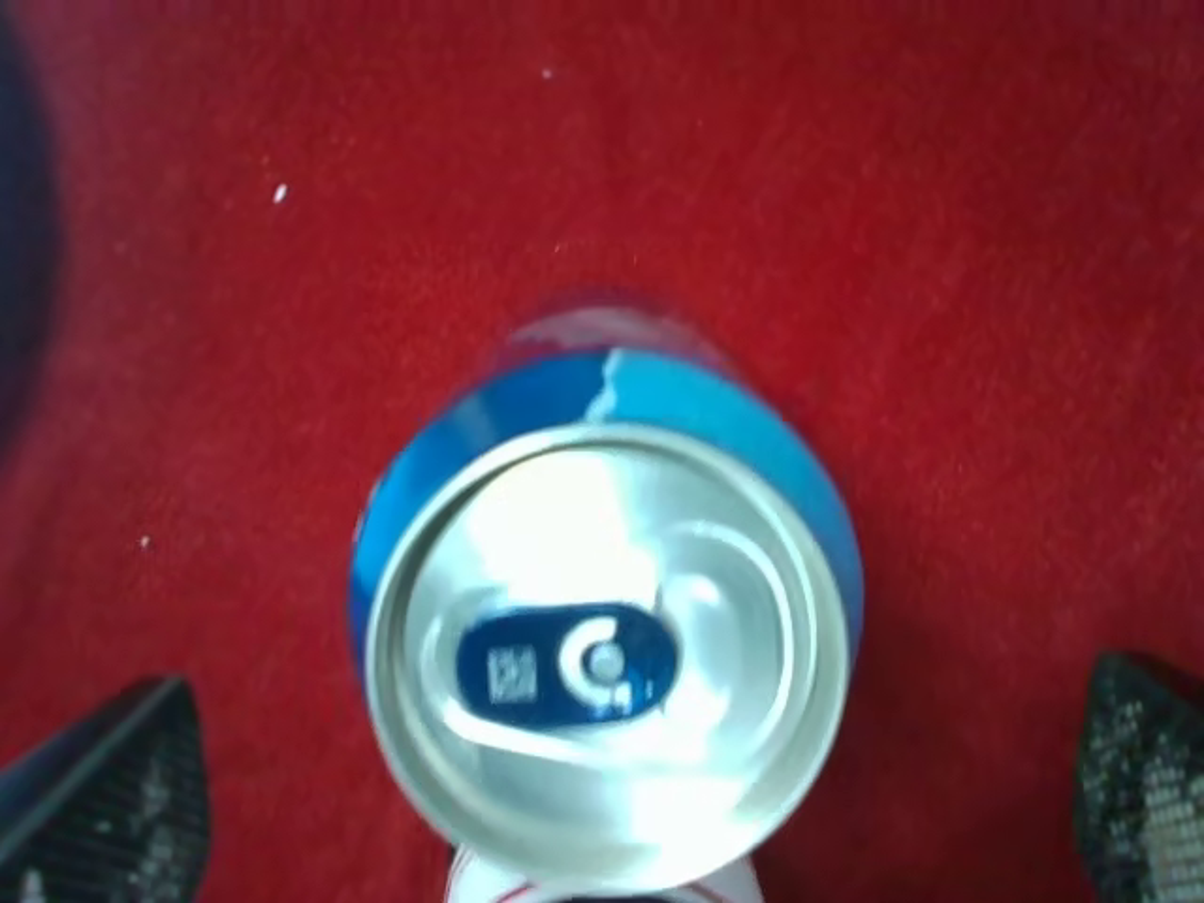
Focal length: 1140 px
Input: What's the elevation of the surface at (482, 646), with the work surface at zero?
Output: 164 mm
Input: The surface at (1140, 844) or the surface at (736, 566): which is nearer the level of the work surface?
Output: the surface at (736, 566)
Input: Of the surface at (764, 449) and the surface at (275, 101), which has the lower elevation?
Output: the surface at (275, 101)
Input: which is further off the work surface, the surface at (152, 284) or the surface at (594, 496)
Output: the surface at (594, 496)
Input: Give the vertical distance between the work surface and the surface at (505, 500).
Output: 163 mm
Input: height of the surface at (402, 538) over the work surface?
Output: 164 mm
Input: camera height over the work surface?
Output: 288 mm
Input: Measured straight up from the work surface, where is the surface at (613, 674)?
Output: 165 mm
